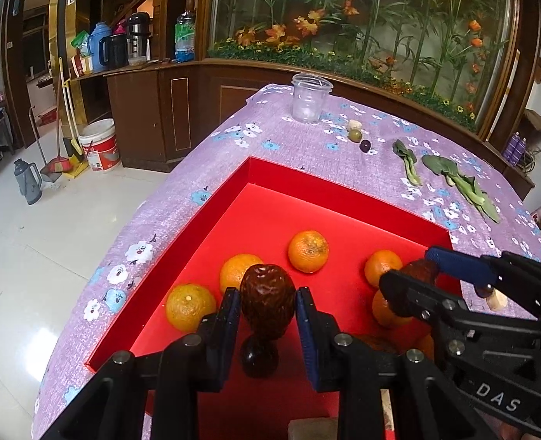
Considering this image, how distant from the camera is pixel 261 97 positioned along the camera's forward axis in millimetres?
498

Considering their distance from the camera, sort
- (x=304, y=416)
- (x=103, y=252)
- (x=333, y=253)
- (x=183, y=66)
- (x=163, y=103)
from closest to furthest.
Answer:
(x=304, y=416) < (x=333, y=253) < (x=103, y=252) < (x=183, y=66) < (x=163, y=103)

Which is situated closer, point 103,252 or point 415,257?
point 415,257

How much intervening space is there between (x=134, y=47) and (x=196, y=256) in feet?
5.565

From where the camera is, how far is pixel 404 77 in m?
1.030

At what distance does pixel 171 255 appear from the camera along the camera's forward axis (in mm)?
157

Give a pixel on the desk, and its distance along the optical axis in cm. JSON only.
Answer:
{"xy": [308, 152], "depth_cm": 34.1}

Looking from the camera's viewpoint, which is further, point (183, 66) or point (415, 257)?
point (183, 66)

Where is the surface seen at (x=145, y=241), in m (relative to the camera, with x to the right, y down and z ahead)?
(-0.101, 0.017, 0.174)

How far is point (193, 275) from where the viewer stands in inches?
6.85

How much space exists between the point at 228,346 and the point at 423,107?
150.9 centimetres

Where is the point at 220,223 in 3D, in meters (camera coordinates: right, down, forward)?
(-0.046, 0.003, 0.216)

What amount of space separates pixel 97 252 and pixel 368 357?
4.326ft

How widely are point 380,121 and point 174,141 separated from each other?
126.9 cm

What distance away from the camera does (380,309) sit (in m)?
0.153

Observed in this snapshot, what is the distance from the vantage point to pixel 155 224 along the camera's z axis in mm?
190

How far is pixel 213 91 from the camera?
1.231 meters

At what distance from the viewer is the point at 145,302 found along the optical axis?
0.443 ft

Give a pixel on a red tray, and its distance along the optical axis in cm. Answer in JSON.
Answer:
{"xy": [347, 219], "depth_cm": 24.4}
